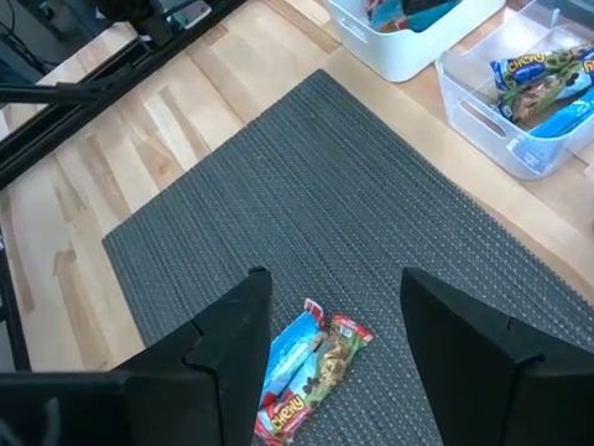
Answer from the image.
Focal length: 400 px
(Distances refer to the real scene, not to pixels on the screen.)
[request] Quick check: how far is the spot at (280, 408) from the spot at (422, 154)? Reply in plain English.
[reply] They're about 28.3cm apart.
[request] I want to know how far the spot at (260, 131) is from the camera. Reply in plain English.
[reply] It's 50.6cm away.
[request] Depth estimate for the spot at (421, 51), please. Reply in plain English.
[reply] Maybe 42.0cm.
